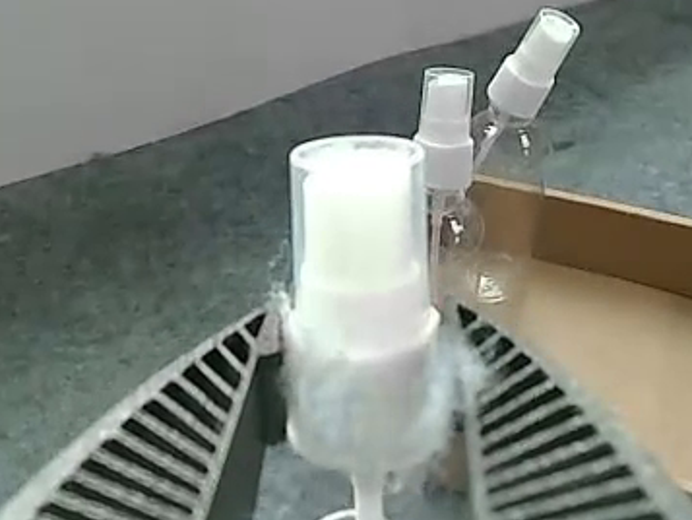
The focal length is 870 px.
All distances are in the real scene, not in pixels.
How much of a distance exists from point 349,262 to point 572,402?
31mm

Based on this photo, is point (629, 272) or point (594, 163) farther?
point (594, 163)

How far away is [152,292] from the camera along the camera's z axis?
0.425 m

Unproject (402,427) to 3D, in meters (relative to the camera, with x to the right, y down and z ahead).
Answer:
(0.007, 0.022, 0.117)

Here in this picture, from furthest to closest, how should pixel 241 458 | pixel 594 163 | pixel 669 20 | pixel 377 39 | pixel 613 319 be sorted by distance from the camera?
pixel 669 20 → pixel 377 39 → pixel 594 163 → pixel 613 319 → pixel 241 458

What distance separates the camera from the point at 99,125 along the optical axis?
48.5 cm

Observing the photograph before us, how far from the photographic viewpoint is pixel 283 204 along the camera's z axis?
0.476 m

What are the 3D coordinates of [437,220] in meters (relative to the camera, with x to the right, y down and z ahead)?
(0.034, -0.015, 0.324)

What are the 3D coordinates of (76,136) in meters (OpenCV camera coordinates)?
(-0.150, -0.068, 0.480)

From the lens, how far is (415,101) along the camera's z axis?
1.825ft

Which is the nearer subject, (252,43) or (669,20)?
(252,43)

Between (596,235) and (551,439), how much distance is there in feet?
1.114

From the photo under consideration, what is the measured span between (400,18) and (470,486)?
20.24 inches

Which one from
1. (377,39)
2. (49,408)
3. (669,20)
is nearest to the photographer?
(49,408)

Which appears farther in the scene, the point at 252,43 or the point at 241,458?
the point at 252,43

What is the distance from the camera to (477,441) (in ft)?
0.341

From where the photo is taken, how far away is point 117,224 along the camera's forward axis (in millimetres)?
459

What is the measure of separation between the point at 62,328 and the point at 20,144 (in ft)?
0.386

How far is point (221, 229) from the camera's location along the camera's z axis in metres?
0.460

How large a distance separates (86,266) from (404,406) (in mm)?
347

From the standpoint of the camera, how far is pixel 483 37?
24.56 inches

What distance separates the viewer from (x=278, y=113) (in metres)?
0.539

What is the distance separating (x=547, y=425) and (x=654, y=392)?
0.306m
